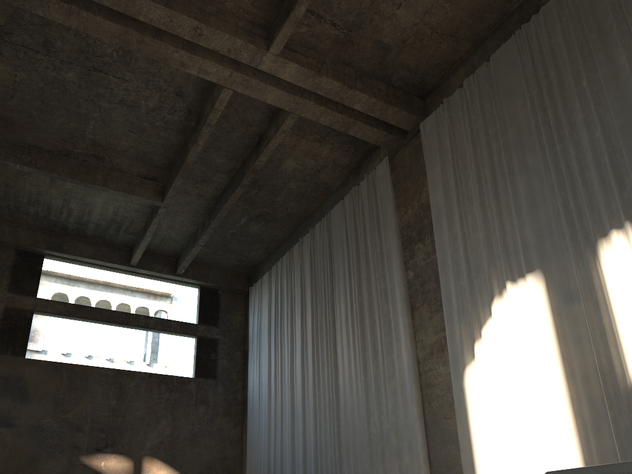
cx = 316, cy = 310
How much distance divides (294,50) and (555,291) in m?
6.29

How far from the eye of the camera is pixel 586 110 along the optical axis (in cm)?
769

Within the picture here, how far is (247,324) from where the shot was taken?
59.4 ft

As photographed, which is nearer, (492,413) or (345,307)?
(492,413)

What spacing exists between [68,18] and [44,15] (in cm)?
36

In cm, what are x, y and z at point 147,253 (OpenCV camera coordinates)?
(-531, -177, 1706)

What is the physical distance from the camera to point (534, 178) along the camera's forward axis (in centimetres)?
825

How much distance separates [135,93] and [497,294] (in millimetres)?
8142

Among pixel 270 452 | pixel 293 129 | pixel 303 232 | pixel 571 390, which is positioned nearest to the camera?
pixel 571 390

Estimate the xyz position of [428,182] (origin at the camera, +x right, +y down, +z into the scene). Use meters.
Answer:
(2.19, -2.48, 10.55)

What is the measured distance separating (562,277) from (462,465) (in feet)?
10.7

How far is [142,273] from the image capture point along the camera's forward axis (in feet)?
54.8

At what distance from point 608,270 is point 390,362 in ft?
15.1

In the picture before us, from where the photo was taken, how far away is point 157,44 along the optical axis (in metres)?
9.33

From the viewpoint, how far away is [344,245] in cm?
1299

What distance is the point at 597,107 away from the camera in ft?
24.6

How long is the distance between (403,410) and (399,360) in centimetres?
98

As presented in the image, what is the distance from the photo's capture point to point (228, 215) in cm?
1521

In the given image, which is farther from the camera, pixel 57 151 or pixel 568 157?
pixel 57 151

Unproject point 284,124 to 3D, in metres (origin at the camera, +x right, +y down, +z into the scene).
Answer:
(-0.64, -3.83, 11.22)

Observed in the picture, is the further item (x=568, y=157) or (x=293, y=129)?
(x=293, y=129)

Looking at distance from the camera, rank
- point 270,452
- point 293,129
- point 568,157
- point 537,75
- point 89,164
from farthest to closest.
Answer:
point 270,452 > point 89,164 > point 293,129 > point 537,75 > point 568,157

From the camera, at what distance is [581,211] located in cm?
746
